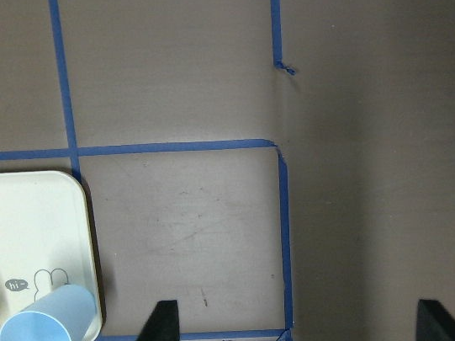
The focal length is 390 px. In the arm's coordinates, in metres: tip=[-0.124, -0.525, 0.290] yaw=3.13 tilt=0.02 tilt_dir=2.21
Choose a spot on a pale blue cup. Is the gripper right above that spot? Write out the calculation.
Pale blue cup: at (42, 336)
Going straight down, the gripper lands at: (281, 184)
Gap right in the image: about -0.280 m
Gap up in the image: about -0.166 m
Image right, in the arm's axes = (cos(yaw), sin(yaw)) = (cos(3.13), sin(3.13)) = (-1.000, 0.012)
Image up, in the arm's axes = (-sin(yaw), cos(yaw)) = (-0.012, -1.000)
Move = gap right * image right + gap up * image up = -0.280 * (-1.000, 0.012) + (-0.166) * (-0.012, -1.000) = (0.282, 0.163) m
New position = tip + move = (-0.124, -0.525) + (0.282, 0.163) = (0.158, -0.362) m
Distance to move = sqrt(0.282^2 + 0.163^2) = 0.326 m
Lined up (within 0.02 m)? 0.326 >= 0.02, so no
